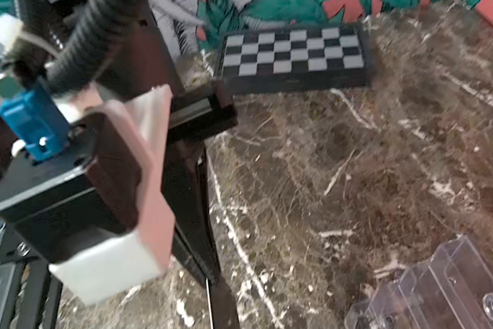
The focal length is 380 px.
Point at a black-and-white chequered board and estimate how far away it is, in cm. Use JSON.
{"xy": [296, 59], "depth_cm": 60.9}
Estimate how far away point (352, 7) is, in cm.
77.2
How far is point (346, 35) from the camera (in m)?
0.638
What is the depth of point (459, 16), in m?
0.709
